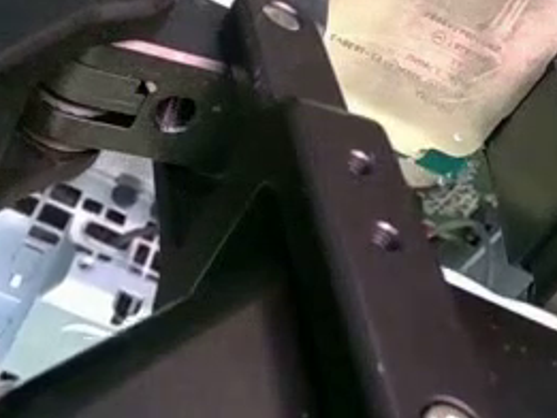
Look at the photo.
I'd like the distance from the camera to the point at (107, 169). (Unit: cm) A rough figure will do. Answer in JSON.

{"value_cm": 36}

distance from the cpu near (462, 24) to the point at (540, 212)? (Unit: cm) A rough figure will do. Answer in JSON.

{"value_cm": 3}

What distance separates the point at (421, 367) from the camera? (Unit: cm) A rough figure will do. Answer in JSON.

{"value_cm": 7}

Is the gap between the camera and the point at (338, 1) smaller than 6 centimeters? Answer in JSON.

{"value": false}

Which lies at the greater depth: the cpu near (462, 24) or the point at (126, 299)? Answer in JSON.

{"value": "point at (126, 299)"}

